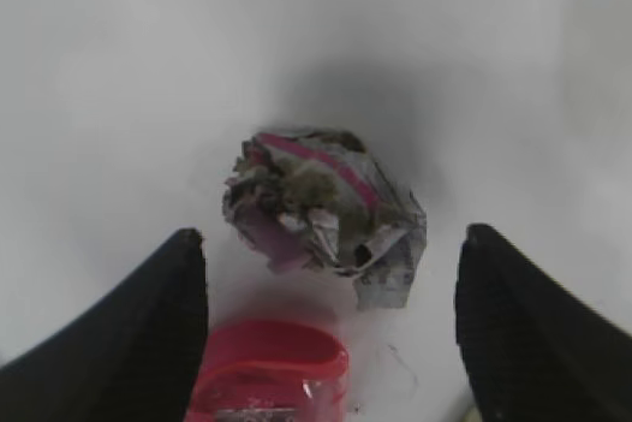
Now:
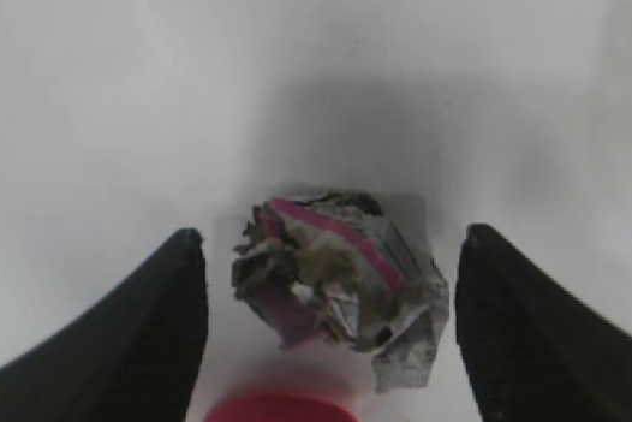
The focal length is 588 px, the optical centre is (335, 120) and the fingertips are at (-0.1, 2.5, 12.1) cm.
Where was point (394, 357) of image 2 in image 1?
[374, 279]
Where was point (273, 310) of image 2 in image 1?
[261, 234]
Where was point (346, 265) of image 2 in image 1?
[327, 186]
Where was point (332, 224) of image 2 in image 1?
[316, 155]
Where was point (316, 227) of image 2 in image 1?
[300, 157]
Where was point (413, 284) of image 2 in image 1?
[391, 207]
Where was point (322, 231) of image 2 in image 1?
[306, 160]
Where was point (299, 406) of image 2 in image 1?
[288, 328]
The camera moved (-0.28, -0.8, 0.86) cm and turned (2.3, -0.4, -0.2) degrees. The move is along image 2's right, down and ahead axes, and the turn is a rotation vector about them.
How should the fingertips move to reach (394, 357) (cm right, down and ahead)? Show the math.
Match in image 1: (374, 279)
Lens distortion: small
Without the rotation = (374, 279) rotated by (-2.3, 0.4, 0.2) degrees = (378, 305)
Disparity in y = 305 - 357 = -52 px
Pixels from centre = 305 - 120 = 185 px
Depth = (focal length × move down - pixels from centre × move ahead) / disparity = (588 × (-0.8) - 185 × 0.86) / (-52) = (-470.4 - 159.1) / (-52) = -629.5 / (-52) = 12.1 cm
Right of the camera = (x - centre x) × depth / focal length = (394 - 335) × 12.1 / 588 = 1.2 cm
Down from the camera = (y - centre y) × depth / focal length = (357 - 120) × 12.1 / 588 = 4.9 cm
From the fingertips = (right, down, depth) - fingertips = (1.2, 4.9, 12.1) - (-0.1, 2.5, 12.1) = (1.3, 2.4, 0.0) cm
Between the fingers? no
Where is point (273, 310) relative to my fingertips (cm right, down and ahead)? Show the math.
Match in image 1: (261, 234)
Lens distortion: small
Without the rotation = (261, 234) rotated by (-2.3, 0.4, 0.2) degrees = (264, 258)
Disparity in y = 258 - 310 = -52 px
Pixels from centre = 258 - 120 = 138 px
Depth = (focal length × move down - pixels from centre × move ahead) / disparity = (588 × (-0.8) - 138 × 0.86) / (-52) = (-470.4 - 118.68) / (-52) = -589.08 / (-52) = 11.3 cm
Right of the camera = (x - centre x) × depth / focal length = (273 - 335) × 11.3 / 588 = -1.2 cm
Down from the camera = (y - centre y) × depth / focal length = (310 - 120) × 11.3 / 588 = 3.7 cm
From the fingertips = (right, down, depth) - fingertips = (-1.2, 3.7, 11.3) - (-0.1, 2.5, 12.1) = (-1.1, 1.2, -0.8) cm
Between the fingers? yes
